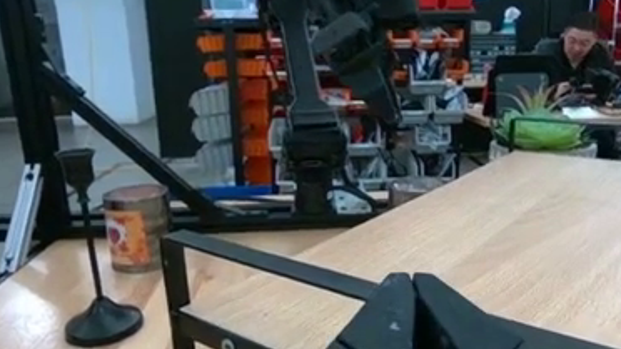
What's the camera's distance to the spot at pixel (22,319)? Give it in m. 0.544
Any idea how far the spot at pixel (22,319) is from the spot at pixel (426,10)? Give it in m. 2.069
Is the spot at pixel (90,52) set back farther from the camera than the spot at pixel (426,10)? Reply YES or NO. YES.
